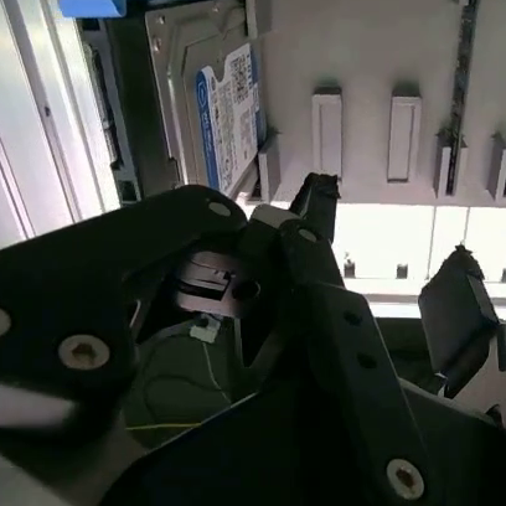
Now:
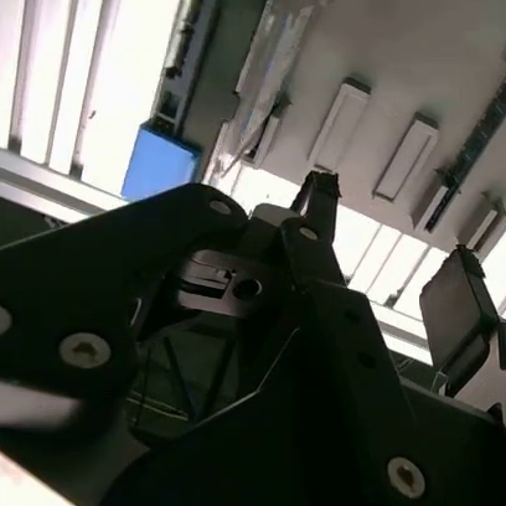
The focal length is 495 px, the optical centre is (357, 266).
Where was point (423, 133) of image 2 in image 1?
[405, 106]
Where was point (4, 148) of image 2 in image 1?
hidden
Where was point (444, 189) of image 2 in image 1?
[447, 149]
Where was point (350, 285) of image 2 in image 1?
[410, 273]
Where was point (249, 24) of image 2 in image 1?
[151, 99]
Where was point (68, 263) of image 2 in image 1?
on the gripper
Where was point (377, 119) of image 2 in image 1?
[360, 112]
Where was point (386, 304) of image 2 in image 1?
hidden
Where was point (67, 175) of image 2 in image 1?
hidden
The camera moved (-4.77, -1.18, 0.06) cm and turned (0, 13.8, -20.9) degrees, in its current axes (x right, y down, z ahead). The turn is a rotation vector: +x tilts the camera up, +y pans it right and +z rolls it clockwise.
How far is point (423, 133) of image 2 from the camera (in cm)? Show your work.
Same point in image 1: (405, 106)
Lens distortion: small
Corrected for the turn = (405, 106) rotated by (0, -13.8, 20.9) degrees = (342, 113)
Disparity in x = 342 − 423 = -81 px
Pixels from centre = 342 − 357 = -15 px
Depth = (focal length × move right − pixels from centre × move ahead) ÷ disparity = (495 × (-4.77) − (-15) × 0.06) ÷ (-81) = (-2361.15 − (-0.9)) ÷ (-81) = -2360.25 ÷ (-81) = 29.1 cm
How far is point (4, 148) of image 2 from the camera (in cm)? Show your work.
Same point in image 1: hidden, so can't triangulate
Depth by eye ≈ 32.0 cm
